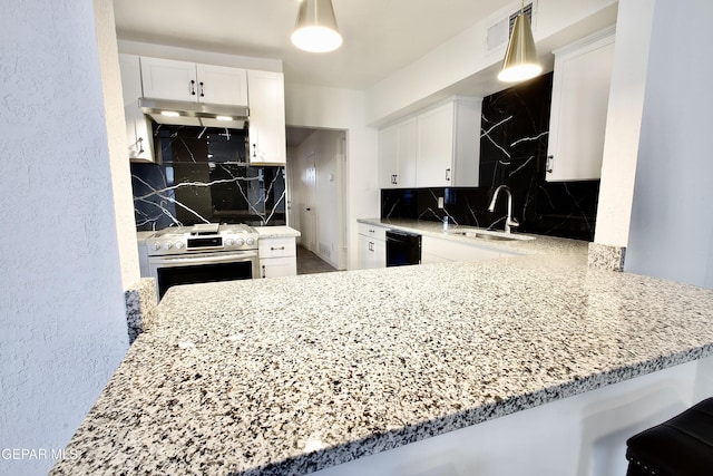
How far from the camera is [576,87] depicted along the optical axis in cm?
187

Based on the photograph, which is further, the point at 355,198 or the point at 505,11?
the point at 355,198

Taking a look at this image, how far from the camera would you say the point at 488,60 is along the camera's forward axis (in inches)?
89.2

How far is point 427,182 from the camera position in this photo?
3.32m

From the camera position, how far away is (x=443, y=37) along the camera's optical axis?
2.63m

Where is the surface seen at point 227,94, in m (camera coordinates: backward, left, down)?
(-2.84, 1.18, -1.32)

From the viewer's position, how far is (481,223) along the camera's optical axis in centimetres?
313

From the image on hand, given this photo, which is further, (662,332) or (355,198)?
(355,198)

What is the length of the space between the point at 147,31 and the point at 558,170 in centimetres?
337

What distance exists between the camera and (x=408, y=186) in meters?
3.66

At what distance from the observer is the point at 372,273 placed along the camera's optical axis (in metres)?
1.18

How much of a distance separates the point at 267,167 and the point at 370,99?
1668 mm

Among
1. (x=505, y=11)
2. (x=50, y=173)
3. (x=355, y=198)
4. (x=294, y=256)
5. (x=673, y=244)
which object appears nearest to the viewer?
(x=50, y=173)

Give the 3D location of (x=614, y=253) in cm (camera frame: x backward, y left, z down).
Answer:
(-121, -101, 6)

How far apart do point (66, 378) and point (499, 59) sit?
2688 mm

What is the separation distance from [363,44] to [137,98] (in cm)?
201

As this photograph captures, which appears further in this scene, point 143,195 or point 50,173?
point 143,195

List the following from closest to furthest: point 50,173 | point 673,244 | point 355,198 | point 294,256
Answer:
point 50,173
point 673,244
point 294,256
point 355,198

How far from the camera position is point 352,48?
2902 mm

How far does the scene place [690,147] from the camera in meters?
1.10

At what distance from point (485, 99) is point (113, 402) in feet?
11.1

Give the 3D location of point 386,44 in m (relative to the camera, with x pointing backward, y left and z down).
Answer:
(-2.81, -0.27, -1.76)

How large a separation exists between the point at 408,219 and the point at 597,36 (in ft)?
8.84
